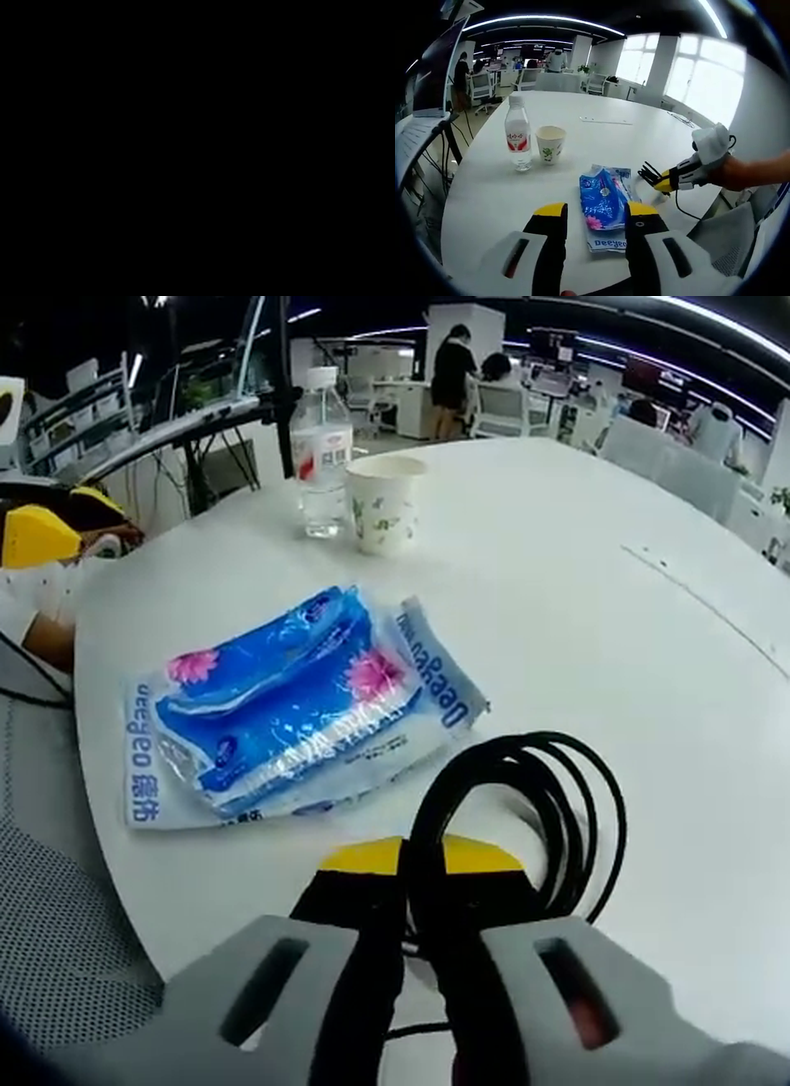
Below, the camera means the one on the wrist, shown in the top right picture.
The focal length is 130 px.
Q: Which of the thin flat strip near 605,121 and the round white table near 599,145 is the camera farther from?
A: That's the thin flat strip.
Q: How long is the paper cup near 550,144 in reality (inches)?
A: Around 3.8 inches long.
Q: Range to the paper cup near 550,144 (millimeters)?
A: 277 millimeters.
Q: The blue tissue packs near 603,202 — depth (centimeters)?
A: Depth: 23.4 centimeters.
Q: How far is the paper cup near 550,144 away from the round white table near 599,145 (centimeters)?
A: The distance is about 20.1 centimeters.
